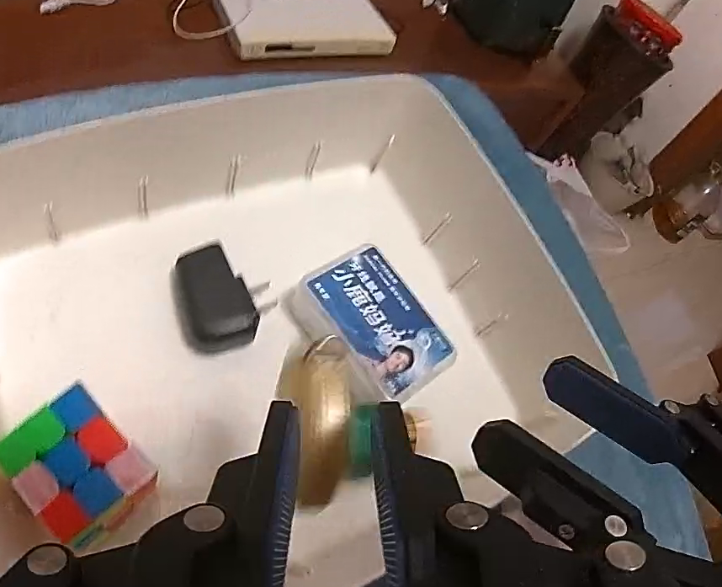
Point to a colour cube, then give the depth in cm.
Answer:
(74, 465), 16.5 cm

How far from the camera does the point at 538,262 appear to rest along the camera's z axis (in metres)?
0.317

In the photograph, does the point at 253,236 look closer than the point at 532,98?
Yes

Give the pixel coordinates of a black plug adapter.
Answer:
(217,309)

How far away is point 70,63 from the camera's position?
0.695 m

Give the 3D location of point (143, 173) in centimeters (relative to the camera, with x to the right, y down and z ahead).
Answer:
(-11.8, -6.5, 25.9)

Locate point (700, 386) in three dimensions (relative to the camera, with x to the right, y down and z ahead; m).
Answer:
(1.129, 0.307, 1.431)

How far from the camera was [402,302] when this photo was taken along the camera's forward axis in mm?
285

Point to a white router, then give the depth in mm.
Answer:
[301,14], 871 mm

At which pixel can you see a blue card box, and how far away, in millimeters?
(381, 322), 278 millimeters

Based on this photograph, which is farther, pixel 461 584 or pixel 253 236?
pixel 253 236

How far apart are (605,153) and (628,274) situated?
400 mm

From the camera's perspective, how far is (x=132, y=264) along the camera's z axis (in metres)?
0.268

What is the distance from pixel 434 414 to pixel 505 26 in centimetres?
109.5

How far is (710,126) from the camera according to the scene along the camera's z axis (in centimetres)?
131.3

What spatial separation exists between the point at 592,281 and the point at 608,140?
55.86 inches

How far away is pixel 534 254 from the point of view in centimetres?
31.8

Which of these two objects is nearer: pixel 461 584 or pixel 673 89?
pixel 461 584

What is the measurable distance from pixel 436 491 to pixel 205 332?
0.181 m

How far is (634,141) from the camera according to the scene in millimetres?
1576

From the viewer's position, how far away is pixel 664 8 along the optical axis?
4.179ft
